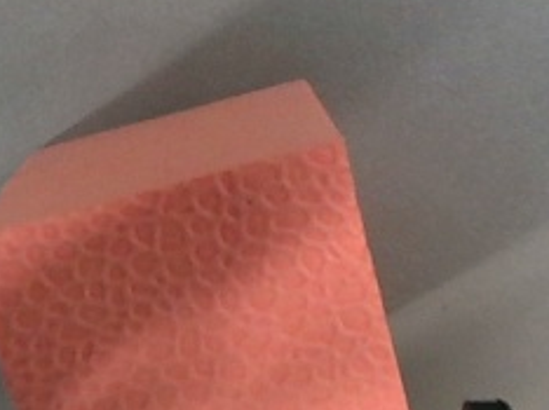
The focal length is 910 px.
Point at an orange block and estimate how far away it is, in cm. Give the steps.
Position in the image: (170, 268)
Opposite edges: (6, 379), (374, 282)
Size in the image = sqrt((374 - 6)^2 + (379 - 282)^2) = 381 px
Actual size ≈ 5.7 cm
Distance = focal length * actual size / size in the image = 910 * 5.7 / 381 = 13.6 cm
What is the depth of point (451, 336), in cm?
20.3
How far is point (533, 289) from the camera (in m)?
0.20
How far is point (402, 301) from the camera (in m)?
0.20
